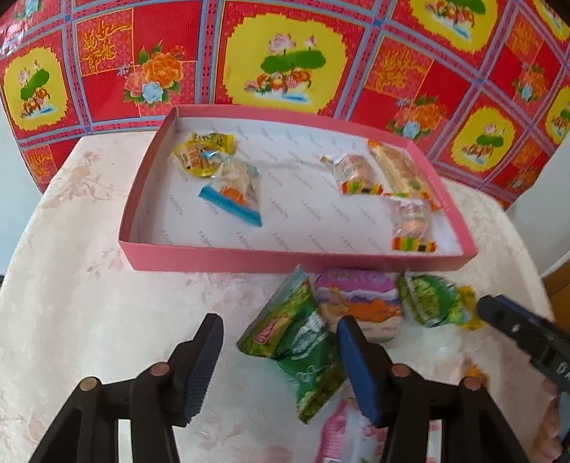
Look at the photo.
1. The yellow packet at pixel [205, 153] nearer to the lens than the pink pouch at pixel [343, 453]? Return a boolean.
false
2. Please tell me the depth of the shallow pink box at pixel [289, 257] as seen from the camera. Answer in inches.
It's 5.8 in away.
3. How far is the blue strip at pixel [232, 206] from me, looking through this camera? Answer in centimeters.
Close to 17.3 cm.
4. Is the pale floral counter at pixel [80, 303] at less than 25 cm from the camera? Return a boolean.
true
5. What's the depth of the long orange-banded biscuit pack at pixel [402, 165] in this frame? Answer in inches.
Approximately 10.0 in.
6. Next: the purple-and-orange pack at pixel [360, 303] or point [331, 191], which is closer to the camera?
The purple-and-orange pack at pixel [360, 303] sits closer.
